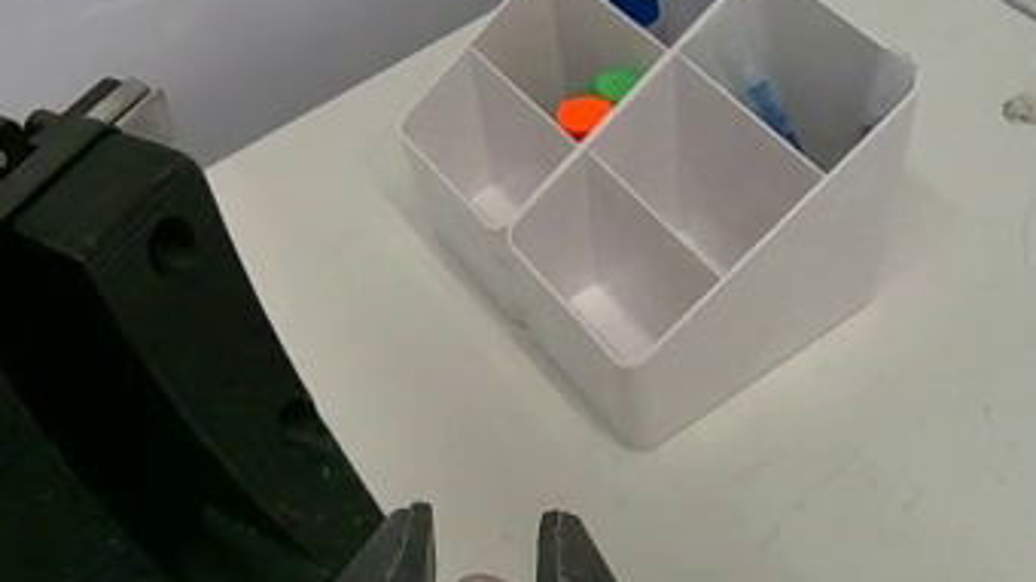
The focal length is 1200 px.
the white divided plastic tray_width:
216mm
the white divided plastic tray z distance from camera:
486mm
